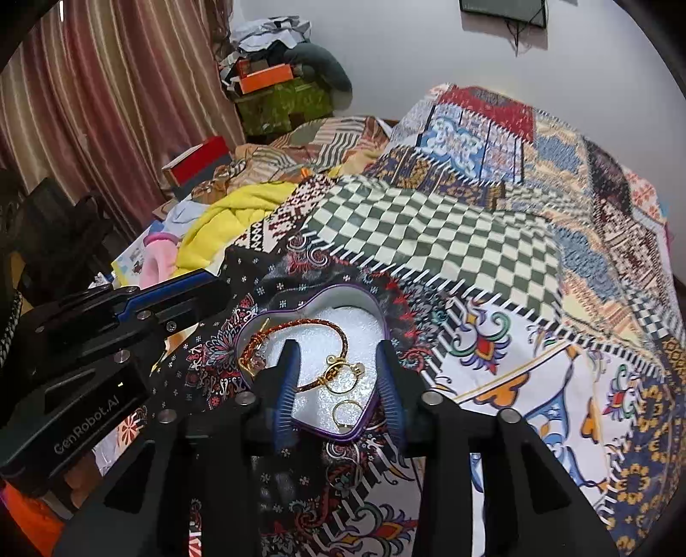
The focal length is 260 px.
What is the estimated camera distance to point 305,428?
133mm

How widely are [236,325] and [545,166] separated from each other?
58.5 cm

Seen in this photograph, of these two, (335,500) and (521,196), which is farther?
(521,196)

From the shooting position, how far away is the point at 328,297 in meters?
0.183

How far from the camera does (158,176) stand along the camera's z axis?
4.106 feet

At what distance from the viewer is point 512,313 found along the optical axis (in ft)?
0.507

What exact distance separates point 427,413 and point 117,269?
3.009 feet

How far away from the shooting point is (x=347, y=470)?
133 millimetres

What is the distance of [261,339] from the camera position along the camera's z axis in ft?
0.546

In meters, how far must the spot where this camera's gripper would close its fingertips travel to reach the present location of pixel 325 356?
0.036

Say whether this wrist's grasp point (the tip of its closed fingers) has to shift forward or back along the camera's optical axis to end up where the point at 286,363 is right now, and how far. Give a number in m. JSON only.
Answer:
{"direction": "back", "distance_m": 0.026}

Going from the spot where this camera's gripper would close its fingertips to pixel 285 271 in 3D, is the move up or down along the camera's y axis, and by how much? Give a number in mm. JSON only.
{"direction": "up", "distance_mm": 46}

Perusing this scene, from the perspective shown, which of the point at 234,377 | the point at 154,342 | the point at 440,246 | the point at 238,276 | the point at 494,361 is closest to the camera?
the point at 154,342

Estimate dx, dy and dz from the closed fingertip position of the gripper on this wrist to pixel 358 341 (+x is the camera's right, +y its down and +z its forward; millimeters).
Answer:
(14, 1, 37)

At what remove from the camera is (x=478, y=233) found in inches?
8.22

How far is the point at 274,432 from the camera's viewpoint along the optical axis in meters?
0.069

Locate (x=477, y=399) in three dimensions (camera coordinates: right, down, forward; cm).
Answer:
(9.6, 7.7, 14.6)

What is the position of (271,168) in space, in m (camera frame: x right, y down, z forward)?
(-0.182, -0.331, 0.697)

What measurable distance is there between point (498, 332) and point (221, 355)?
0.208 metres

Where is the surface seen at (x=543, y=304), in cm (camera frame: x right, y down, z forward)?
(15.9, 1.6, 15.4)

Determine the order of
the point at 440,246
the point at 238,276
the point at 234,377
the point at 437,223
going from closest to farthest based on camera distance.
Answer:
1. the point at 234,377
2. the point at 440,246
3. the point at 437,223
4. the point at 238,276

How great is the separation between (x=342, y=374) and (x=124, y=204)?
165.7cm

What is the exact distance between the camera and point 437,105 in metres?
0.455

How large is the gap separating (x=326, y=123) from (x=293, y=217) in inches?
32.96

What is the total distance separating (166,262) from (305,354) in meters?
0.463

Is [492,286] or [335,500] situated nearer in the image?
[335,500]

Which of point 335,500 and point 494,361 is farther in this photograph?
point 494,361
